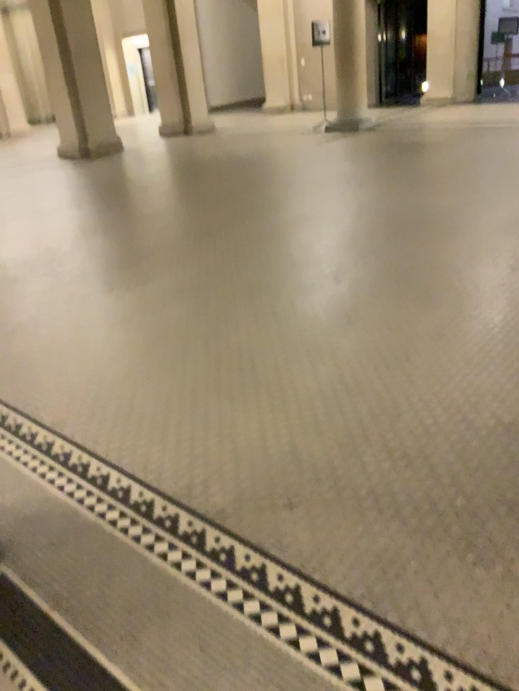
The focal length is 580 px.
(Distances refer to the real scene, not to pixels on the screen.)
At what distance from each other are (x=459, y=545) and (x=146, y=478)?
109cm

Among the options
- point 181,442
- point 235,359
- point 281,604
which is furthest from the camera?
point 235,359

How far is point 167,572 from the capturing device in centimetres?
169

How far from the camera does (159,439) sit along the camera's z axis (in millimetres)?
2324

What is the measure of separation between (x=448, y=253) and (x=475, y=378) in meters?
1.69

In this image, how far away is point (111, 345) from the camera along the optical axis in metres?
3.18

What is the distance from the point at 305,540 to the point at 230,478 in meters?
0.41

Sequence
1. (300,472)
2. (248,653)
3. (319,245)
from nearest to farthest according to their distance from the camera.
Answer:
1. (248,653)
2. (300,472)
3. (319,245)

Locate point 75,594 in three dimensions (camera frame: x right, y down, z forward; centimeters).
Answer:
(-52, 72, 164)

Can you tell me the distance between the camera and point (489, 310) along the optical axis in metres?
3.09

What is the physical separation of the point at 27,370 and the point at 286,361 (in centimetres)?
136

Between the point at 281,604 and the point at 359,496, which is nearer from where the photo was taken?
the point at 281,604

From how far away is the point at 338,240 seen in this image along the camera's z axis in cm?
447

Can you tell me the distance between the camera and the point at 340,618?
58.7 inches

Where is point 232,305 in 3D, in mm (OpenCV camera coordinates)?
(-157, -201, 3529)

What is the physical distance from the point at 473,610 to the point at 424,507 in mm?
385

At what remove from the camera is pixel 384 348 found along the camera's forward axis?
2.83 meters

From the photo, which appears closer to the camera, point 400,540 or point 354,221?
point 400,540

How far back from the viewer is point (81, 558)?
1773mm

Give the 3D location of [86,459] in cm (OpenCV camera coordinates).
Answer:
(-67, 47, 225)

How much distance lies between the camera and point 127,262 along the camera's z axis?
453cm

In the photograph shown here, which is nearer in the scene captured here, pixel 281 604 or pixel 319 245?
pixel 281 604

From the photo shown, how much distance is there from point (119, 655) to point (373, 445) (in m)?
1.11
